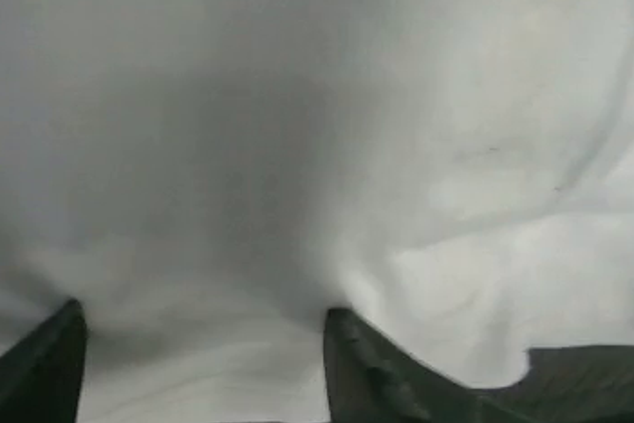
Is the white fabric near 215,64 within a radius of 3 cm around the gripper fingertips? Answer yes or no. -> No.
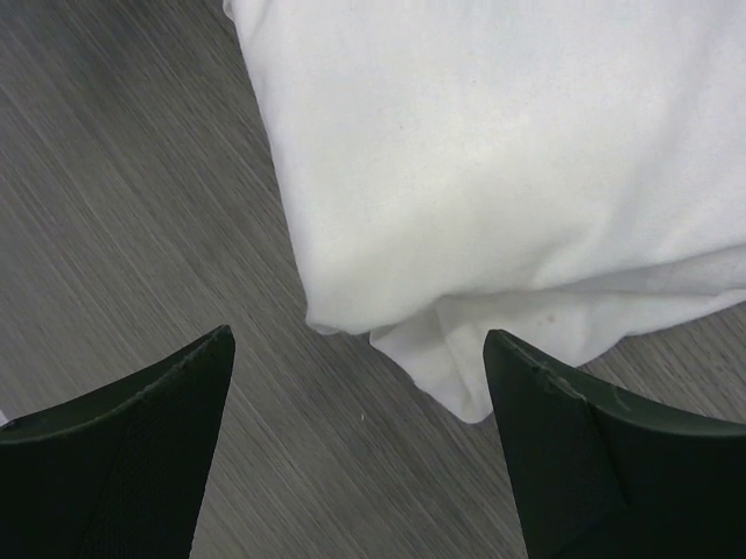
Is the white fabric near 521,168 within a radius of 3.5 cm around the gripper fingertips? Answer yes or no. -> No.
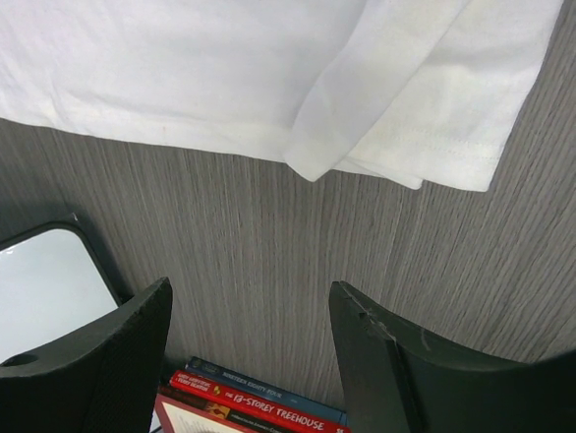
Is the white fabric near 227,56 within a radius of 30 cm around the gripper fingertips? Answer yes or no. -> Yes.
